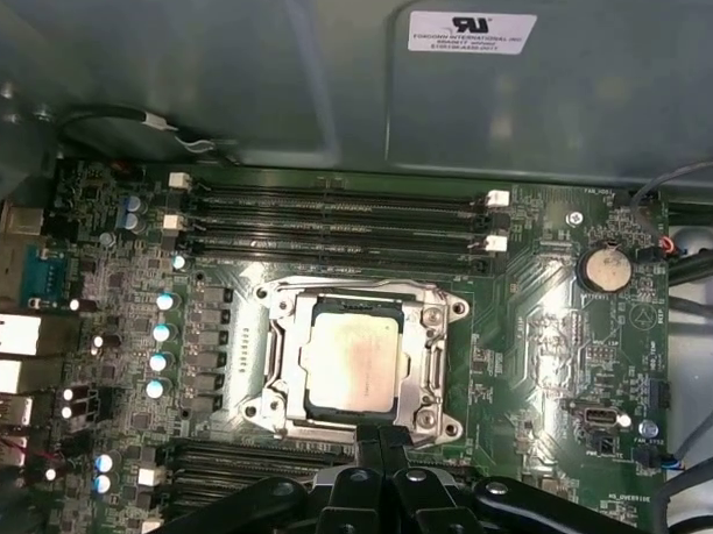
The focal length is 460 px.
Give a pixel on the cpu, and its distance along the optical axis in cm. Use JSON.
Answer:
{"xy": [351, 361], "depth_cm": 21.3}

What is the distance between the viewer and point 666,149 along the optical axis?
0.18 meters

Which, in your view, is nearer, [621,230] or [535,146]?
[535,146]

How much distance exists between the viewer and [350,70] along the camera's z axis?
142mm

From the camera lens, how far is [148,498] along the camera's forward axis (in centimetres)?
20.0

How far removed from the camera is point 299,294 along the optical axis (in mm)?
220

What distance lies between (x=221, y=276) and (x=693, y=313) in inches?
9.28

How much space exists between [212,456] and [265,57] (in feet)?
0.58

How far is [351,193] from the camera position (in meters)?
0.23

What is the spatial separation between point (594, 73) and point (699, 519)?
0.21 metres

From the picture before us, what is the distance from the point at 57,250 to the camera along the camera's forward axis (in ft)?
0.77

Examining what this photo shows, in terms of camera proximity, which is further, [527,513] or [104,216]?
[104,216]

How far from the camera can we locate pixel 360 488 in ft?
0.35

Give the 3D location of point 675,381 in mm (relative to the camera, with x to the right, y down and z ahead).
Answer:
(156, 56, 225)

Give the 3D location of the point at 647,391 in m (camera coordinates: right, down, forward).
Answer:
(0.135, 0.058, 0.213)

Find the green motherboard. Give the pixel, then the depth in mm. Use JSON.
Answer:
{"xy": [551, 334], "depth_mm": 218}

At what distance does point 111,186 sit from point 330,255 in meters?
0.12

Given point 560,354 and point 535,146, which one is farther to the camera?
point 560,354

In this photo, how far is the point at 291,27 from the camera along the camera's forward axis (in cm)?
12.2
